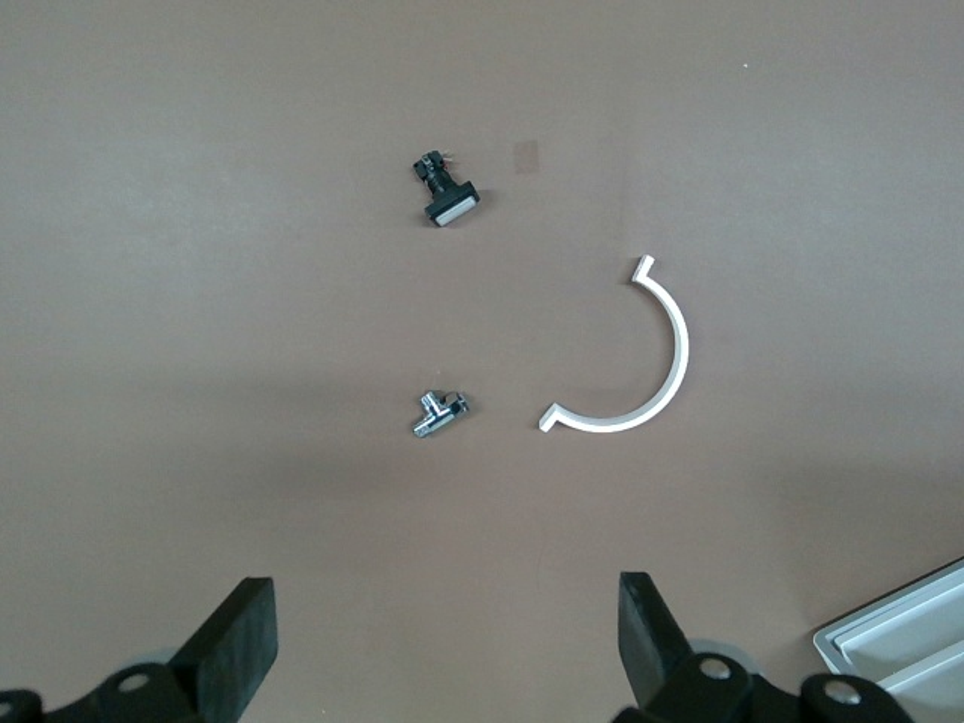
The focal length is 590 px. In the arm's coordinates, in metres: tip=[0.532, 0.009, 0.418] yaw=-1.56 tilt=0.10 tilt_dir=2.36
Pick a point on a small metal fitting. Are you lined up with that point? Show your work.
Small metal fitting: at (440, 413)
Where the gripper would land: (506, 364)
Error right in the picture ≈ -0.064 m
Error up in the picture ≈ -0.045 m
Picture right, in the arm's axes = (cos(yaw), sin(yaw)) = (cos(-1.56), sin(-1.56)) = (0.011, -1.000)
Picture up, in the arm's axes = (-sin(yaw), cos(yaw)) = (1.000, 0.011)
Move = error right * picture right + error up * picture up = -0.064 * (0.011, -1.000) + (-0.045) * (1.000, 0.011) = (-0.046, 0.064) m
New position = tip + move = (0.532, 0.009) + (-0.046, 0.064) = (0.486, 0.073) m
Distance to move = sqrt((-0.046)^2 + 0.064^2) = 0.079 m
Lined up (within 0.02 m)? 0.079 >= 0.02, so no
